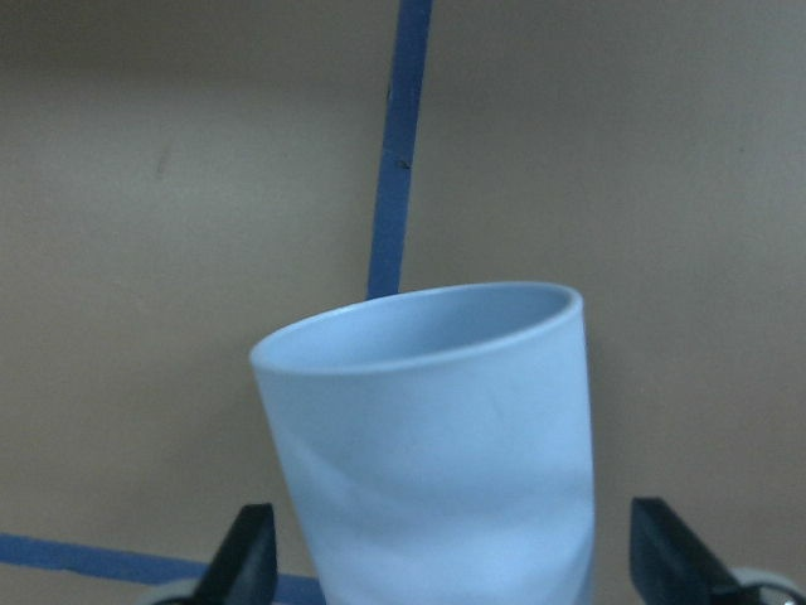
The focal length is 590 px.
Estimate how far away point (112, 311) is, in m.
0.186
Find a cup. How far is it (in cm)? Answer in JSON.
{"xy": [430, 415], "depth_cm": 13.7}
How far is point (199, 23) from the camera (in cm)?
18.1
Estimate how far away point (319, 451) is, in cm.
14.4
